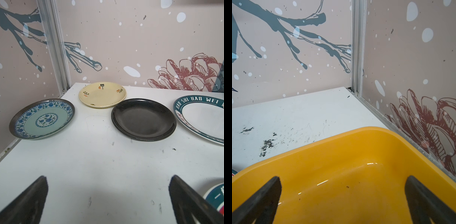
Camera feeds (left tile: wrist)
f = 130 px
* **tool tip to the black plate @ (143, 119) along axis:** 201 millimetres
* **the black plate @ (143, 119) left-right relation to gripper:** Right
